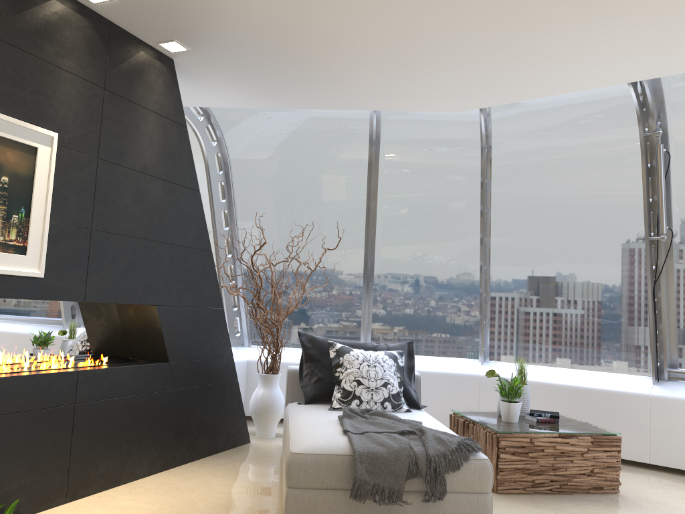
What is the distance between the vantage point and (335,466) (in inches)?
127

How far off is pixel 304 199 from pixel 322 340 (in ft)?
6.34

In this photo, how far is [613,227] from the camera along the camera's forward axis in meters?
5.47

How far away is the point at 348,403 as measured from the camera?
4.39 m

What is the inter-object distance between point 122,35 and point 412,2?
1.85 meters

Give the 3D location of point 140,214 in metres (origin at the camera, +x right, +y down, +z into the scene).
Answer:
(-1.34, -0.28, 3.93)

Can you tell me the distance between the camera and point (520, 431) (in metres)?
4.14

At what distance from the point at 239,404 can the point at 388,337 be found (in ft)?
6.85

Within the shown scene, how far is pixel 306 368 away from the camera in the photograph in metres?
4.86

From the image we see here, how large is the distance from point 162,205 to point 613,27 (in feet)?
10.0

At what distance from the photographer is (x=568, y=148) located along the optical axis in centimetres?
556

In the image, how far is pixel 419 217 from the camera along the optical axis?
6.26 metres

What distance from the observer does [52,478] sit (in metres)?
3.33

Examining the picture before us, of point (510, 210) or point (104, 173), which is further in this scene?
point (510, 210)

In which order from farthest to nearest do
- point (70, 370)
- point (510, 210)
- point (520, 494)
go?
point (510, 210) > point (520, 494) > point (70, 370)

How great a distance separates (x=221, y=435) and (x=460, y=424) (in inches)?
75.6

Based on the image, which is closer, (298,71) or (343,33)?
(343,33)

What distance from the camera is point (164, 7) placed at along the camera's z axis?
11.4 ft

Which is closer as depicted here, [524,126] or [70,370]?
[70,370]

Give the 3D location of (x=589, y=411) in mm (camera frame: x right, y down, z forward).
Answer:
(2213, 1386, 5311)

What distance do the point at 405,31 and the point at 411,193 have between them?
107 inches

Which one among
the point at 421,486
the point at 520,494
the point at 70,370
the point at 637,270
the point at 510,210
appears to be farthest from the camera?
the point at 510,210

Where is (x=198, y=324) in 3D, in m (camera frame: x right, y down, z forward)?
(-1.09, 0.52, 4.50)
